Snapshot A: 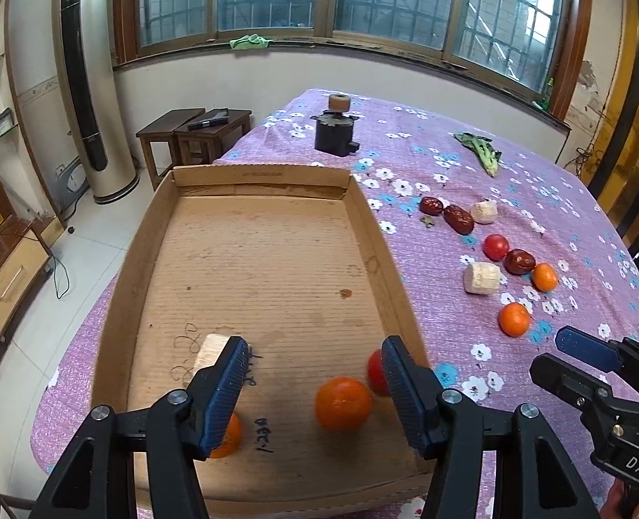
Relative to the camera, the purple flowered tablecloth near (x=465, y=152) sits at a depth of 0.50 m.
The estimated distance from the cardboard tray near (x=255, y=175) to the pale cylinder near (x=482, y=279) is 0.25 m.
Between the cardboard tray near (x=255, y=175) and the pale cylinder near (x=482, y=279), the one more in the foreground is the pale cylinder.
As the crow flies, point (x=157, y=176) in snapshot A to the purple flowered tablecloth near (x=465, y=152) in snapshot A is 1.55 m.
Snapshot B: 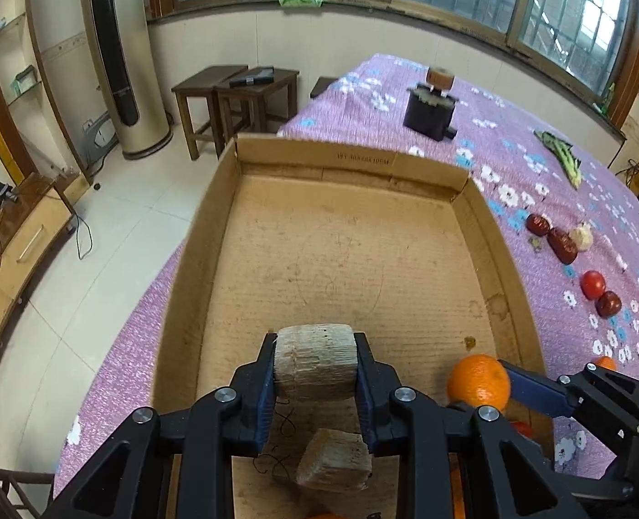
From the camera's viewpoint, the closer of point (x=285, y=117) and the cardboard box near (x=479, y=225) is the cardboard box near (x=479, y=225).
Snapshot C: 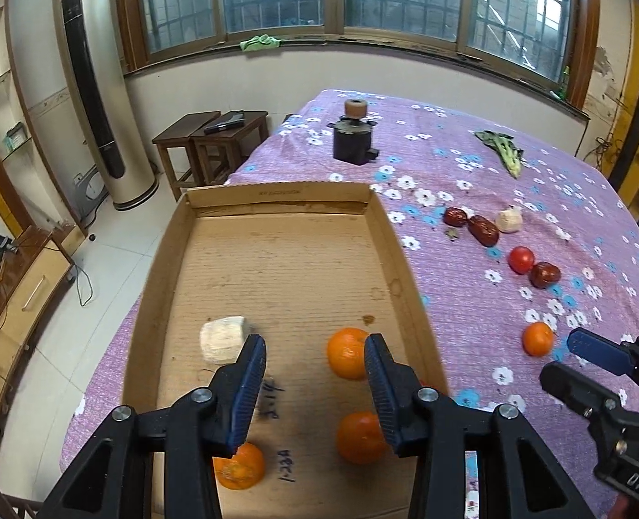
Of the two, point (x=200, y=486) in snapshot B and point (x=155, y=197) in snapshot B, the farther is point (x=155, y=197) in snapshot B.
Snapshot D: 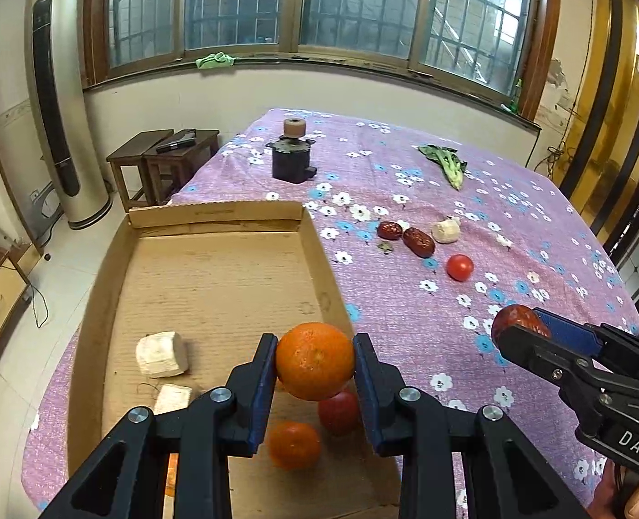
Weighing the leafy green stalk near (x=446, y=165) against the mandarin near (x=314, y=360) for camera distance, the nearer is the mandarin.
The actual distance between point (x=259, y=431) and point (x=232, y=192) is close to 0.34 m.
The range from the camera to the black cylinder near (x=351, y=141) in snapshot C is 0.37 m.
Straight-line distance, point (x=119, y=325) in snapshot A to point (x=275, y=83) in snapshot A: 1.44 m.
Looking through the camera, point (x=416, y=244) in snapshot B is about 0.20 m away.
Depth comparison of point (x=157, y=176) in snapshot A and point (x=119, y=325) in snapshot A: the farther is point (x=157, y=176) in snapshot A.
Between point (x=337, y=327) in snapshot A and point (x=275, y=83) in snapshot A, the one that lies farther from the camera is point (x=275, y=83) in snapshot A.
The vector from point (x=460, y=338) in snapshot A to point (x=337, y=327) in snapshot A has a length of 0.11 m.
